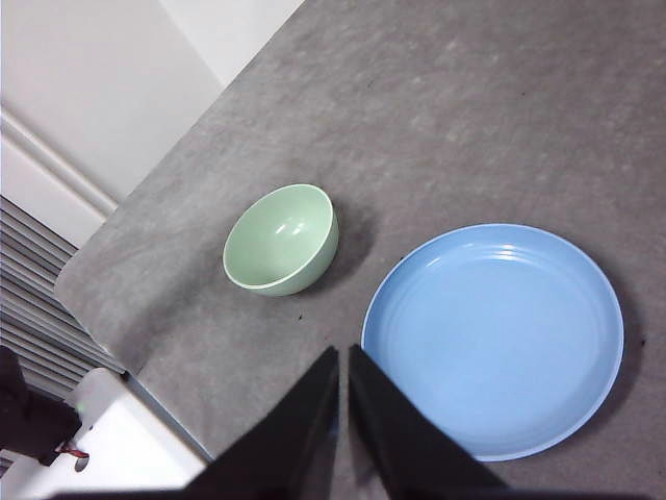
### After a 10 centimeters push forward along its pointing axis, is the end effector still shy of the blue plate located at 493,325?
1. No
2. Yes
2

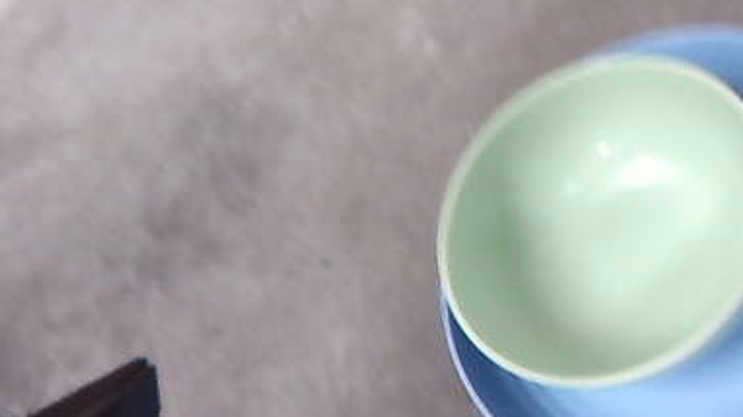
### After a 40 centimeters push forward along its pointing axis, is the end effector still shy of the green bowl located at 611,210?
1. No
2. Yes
1

